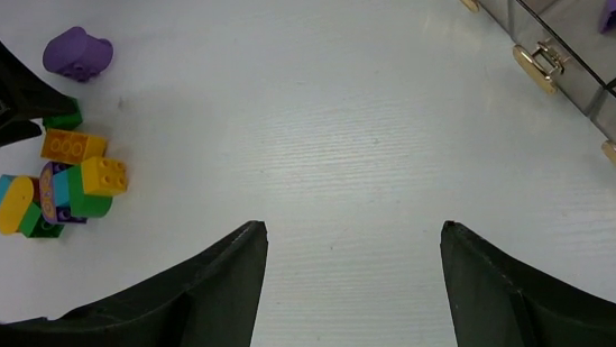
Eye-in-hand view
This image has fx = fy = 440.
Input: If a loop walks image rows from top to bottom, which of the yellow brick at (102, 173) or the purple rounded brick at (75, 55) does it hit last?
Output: the yellow brick
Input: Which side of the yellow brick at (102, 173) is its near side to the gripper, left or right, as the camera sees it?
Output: right
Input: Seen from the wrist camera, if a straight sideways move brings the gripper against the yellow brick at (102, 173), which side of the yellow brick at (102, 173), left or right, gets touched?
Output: right
